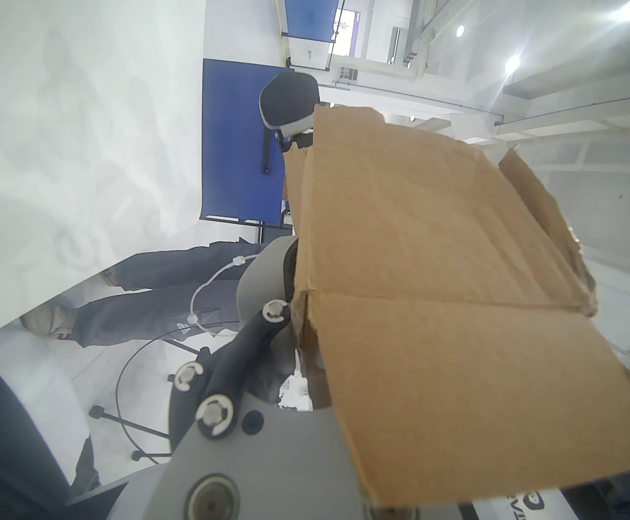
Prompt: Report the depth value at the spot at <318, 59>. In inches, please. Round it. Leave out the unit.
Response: 187

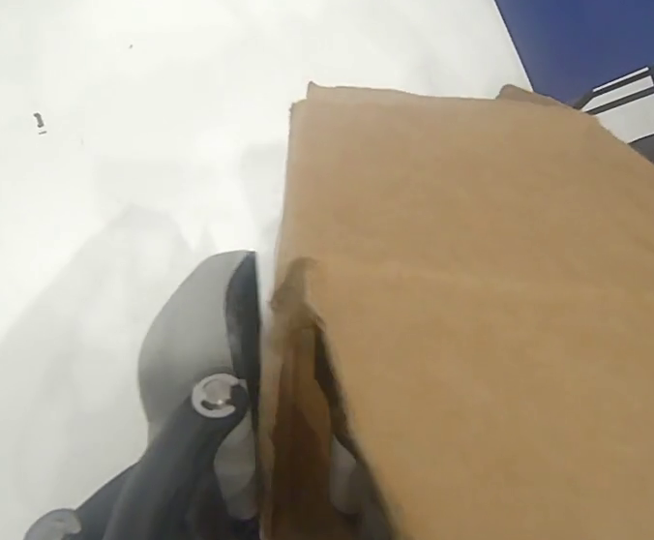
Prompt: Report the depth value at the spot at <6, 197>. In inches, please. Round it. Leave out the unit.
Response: 9

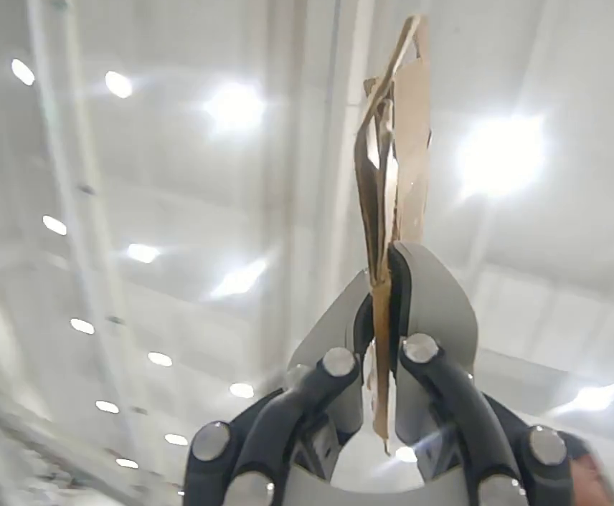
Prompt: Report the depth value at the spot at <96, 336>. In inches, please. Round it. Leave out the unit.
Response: 195

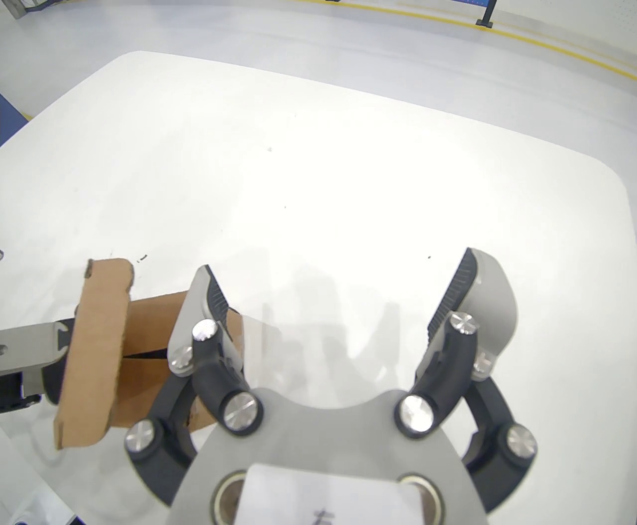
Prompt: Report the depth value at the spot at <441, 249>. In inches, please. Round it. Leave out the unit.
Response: 10

